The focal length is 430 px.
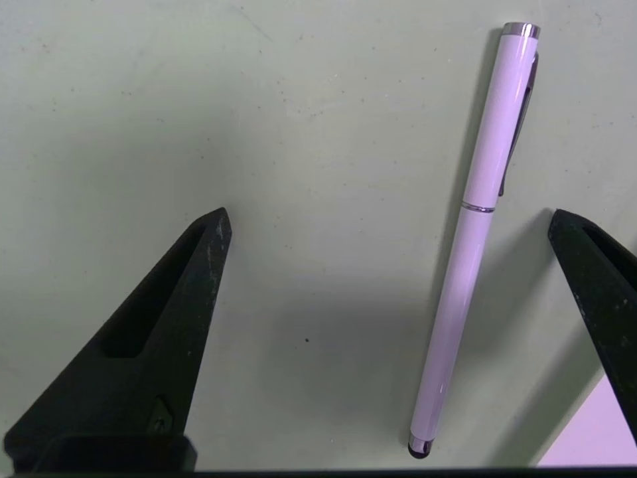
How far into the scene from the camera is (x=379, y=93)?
114 mm

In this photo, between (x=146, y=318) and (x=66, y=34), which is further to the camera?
(x=66, y=34)

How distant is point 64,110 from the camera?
0.127m

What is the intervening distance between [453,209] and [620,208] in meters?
0.048

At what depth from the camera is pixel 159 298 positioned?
9.2 cm

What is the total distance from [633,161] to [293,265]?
0.102 m

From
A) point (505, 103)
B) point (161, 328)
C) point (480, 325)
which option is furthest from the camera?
point (480, 325)

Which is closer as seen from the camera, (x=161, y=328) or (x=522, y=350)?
(x=161, y=328)

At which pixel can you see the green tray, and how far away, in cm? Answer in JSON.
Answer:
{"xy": [331, 132], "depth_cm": 11.9}

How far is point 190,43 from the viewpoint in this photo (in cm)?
11.6

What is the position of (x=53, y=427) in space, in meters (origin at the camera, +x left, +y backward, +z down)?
(0.038, -0.065, 0.027)

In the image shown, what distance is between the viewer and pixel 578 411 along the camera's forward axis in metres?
0.140

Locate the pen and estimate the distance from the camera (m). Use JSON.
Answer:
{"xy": [478, 209], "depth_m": 0.113}

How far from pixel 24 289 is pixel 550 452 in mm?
190

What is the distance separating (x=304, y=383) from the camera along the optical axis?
147 millimetres

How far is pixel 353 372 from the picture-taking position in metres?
0.143

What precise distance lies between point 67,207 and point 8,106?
0.102 ft

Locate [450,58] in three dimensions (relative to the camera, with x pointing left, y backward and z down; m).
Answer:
(-0.035, -0.109, -0.047)

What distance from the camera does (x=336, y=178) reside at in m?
0.123
